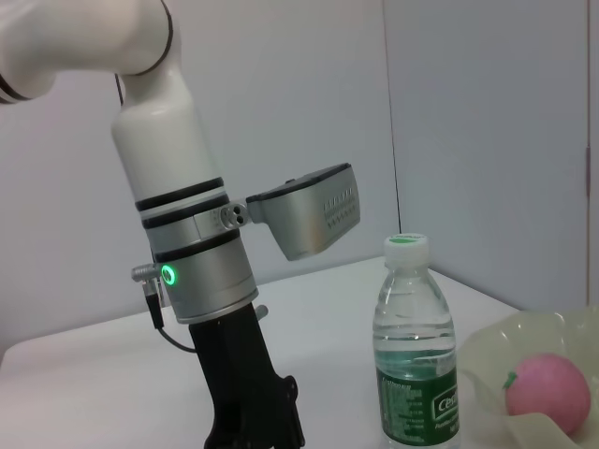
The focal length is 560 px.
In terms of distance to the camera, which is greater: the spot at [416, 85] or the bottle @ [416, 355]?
the spot at [416, 85]
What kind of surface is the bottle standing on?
It is standing on a plain white tabletop.
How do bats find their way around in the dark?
Many bats make high-pitched calls and listen for the echoes.
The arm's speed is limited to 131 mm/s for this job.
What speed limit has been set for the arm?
The arm's speed limit is 131 mm/s.
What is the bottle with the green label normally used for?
Holding drinking water
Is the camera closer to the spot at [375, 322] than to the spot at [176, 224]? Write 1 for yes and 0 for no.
0
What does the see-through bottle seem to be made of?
Clear plastic
